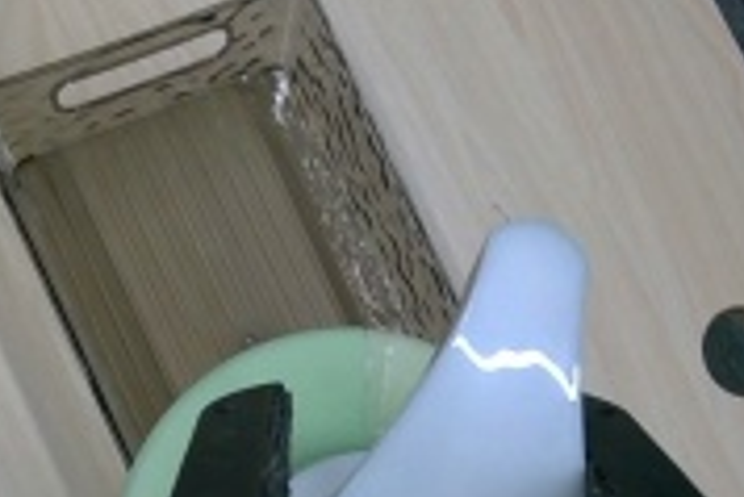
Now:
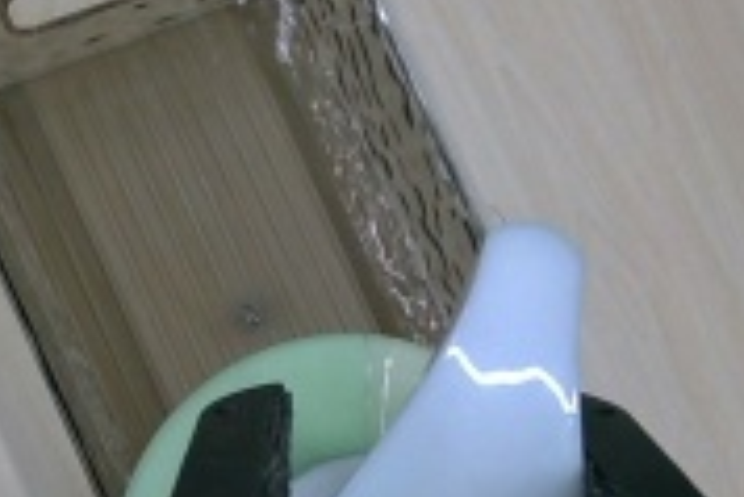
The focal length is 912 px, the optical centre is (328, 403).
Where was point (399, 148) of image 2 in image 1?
[377, 204]
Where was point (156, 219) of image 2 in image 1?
[175, 262]
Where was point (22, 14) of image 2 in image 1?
[69, 97]
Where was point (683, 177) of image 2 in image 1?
[615, 225]
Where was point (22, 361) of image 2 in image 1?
[63, 382]
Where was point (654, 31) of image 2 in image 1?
[590, 102]
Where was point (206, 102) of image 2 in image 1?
[216, 164]
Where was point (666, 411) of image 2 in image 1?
hidden
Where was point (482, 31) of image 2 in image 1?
[446, 103]
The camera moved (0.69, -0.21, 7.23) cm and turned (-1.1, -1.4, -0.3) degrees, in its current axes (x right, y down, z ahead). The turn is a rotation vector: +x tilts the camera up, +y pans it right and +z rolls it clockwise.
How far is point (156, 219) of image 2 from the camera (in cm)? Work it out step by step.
In image 1: (175, 262)
Lens distortion: small
Without the rotation = (175, 262) rotated by (1.1, 1.4, 0.3) degrees = (198, 244)
Parallax in x = 198 - 156 = 42 px
Pixels from centre = 198 - 328 = -130 px
Depth = (focal length · move right - pixels from centre · move ahead) / parallax = (912 · 0.69 - (-130) · 7.23) / 42 = (629.28 - (-939.9)) / 42 = 1569.18 / 42 = 37.4 cm
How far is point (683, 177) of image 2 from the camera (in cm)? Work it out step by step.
In image 1: (615, 225)
Lens distortion: small
Without the rotation = (615, 225) rotated by (1.1, 1.4, 0.3) degrees = (642, 207)
Parallax in x = 642 - 683 = -41 px
Pixels from centre = 642 - 328 = 314 px
Depth = (focal length · move right - pixels from centre · move ahead) / parallax = (912 · 0.69 - 314 · 7.23) / (-41) = (629.28 - 2270.22) / (-41) = -1640.94 / (-41) = 40.0 cm
